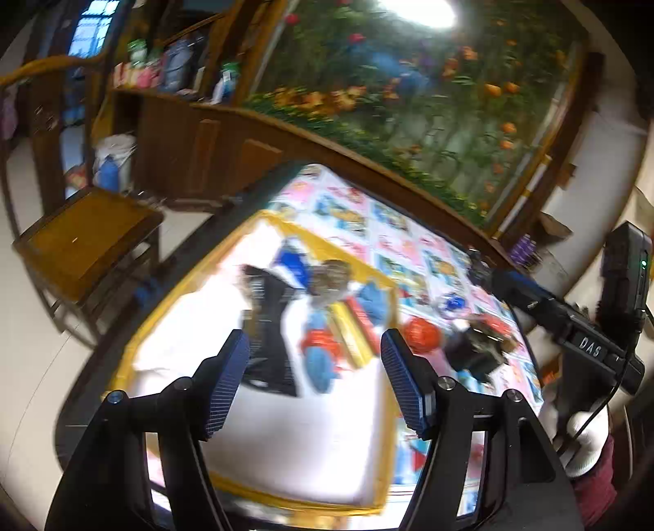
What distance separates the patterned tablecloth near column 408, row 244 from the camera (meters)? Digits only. 0.61
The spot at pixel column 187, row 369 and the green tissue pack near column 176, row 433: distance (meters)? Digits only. Not in view
